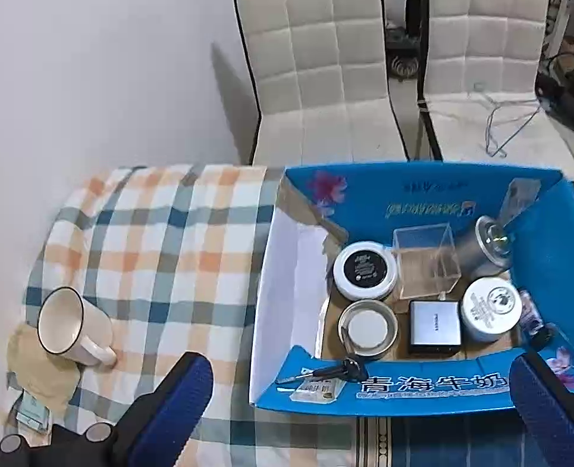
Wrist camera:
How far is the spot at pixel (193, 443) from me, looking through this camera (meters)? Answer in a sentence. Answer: The depth is 0.375 m.
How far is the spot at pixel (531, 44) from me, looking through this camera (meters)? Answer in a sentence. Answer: The depth is 0.810 m.
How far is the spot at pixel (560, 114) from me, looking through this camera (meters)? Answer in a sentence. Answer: The depth is 1.369 m.
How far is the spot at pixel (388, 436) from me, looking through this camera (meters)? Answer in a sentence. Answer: The depth is 0.335 m.
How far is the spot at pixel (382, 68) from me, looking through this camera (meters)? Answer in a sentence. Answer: The depth is 0.957 m.
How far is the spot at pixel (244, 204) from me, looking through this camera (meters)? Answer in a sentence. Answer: The depth is 0.529 m.
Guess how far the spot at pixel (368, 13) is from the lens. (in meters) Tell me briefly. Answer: Around 0.836 m.
